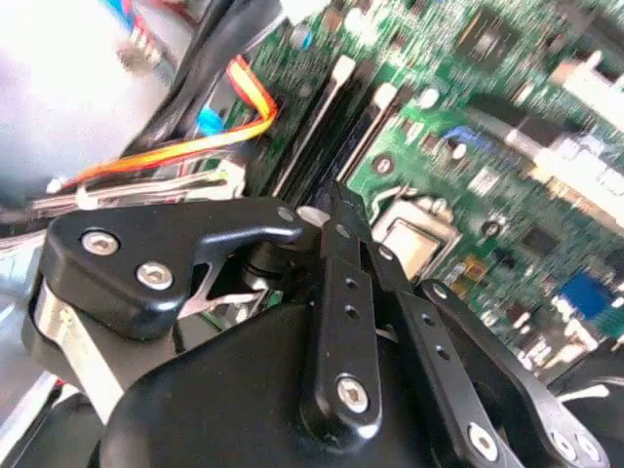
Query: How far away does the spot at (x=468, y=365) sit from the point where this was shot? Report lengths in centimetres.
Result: 10.4 centimetres
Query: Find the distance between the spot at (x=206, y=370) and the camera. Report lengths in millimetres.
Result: 65 millimetres
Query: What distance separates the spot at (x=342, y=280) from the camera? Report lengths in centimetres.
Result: 9.5 centimetres
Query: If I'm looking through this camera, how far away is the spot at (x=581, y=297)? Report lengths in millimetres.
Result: 226 millimetres
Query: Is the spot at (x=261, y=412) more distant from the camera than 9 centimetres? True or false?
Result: false
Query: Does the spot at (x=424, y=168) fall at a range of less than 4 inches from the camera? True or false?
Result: false
